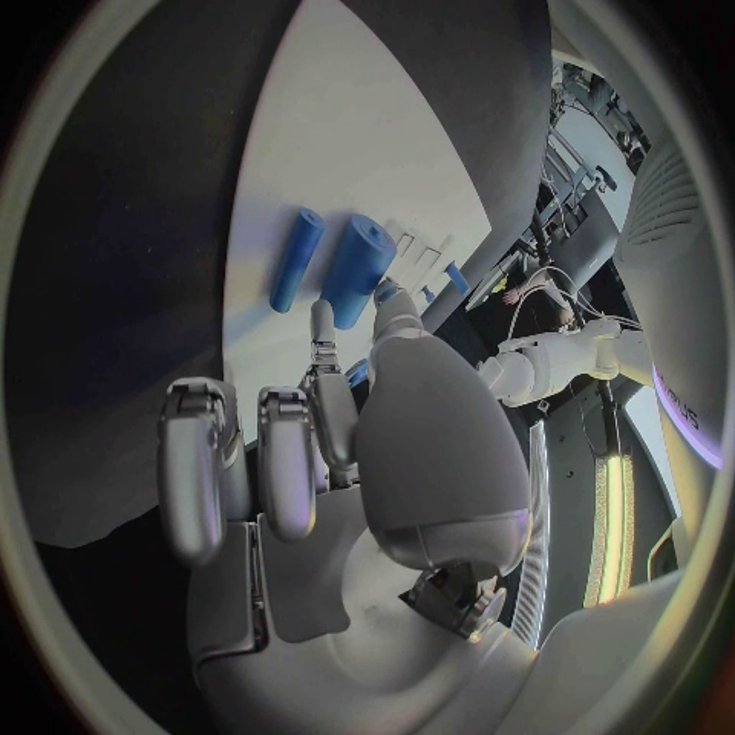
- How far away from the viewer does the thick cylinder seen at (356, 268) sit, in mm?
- approx. 118 mm
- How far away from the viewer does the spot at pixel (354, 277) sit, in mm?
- approx. 122 mm
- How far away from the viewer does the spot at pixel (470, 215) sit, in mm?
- approx. 202 mm
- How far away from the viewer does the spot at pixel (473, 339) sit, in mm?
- approx. 2413 mm
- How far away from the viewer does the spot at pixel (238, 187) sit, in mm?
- approx. 61 mm
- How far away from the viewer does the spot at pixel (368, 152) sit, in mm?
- approx. 83 mm
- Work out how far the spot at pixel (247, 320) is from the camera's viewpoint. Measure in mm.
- approx. 120 mm
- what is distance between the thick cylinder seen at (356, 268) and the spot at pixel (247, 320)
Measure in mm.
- approx. 74 mm
